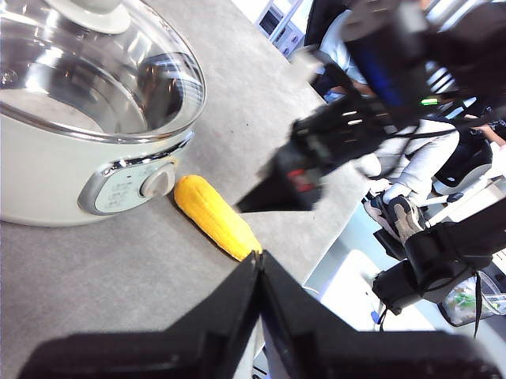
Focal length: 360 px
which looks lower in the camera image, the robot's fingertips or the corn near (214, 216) The robot's fingertips.
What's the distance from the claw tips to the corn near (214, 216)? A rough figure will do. 30 cm.
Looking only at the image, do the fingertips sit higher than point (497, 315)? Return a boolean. True.
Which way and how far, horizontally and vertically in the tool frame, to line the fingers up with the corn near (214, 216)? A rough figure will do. Left: 5 cm; down: 11 cm.
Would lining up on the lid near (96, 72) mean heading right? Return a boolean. False
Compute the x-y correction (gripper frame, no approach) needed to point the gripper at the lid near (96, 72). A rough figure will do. Left: 18 cm; up: 5 cm.
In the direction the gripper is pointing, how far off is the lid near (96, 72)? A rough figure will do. 31 cm.
